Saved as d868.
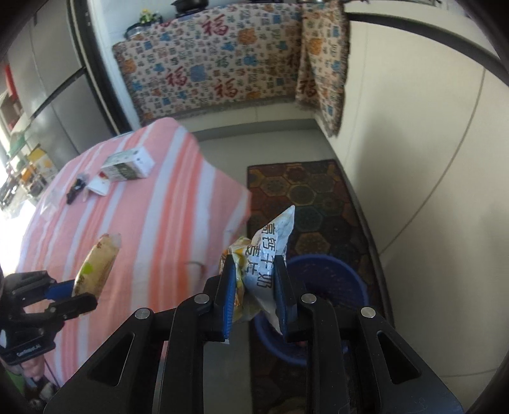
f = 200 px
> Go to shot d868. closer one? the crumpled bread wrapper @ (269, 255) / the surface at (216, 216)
crumpled bread wrapper @ (269, 255)
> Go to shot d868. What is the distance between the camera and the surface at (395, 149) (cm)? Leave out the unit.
40.1
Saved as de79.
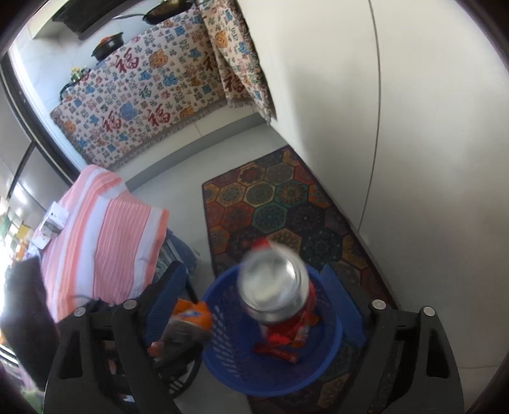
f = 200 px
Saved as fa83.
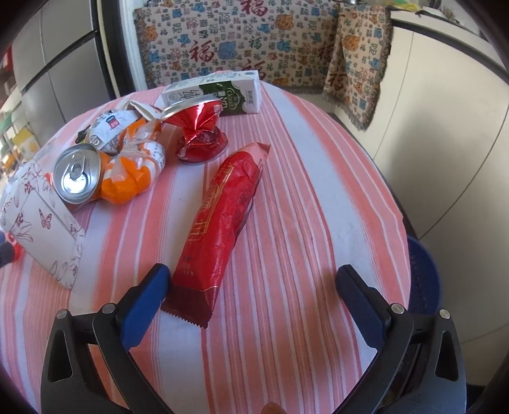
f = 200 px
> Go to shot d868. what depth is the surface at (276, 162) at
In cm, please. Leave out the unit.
98.6
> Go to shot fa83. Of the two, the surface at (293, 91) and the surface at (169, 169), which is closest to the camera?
surface at (169, 169)
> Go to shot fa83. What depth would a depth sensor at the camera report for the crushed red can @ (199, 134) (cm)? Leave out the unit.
14.4
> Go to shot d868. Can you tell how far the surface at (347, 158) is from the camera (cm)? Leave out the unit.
73.1
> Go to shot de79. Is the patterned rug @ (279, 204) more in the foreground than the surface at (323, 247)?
No
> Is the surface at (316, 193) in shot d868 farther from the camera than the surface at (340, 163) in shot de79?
Yes
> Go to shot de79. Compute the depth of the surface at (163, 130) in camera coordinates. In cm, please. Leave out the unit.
91.5
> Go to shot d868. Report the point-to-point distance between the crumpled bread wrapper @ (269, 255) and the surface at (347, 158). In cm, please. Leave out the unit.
77.3
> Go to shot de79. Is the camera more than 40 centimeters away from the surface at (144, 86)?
Yes
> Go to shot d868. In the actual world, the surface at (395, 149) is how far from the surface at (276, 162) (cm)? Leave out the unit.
64.4
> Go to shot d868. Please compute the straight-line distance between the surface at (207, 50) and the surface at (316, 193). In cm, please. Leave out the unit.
85.2
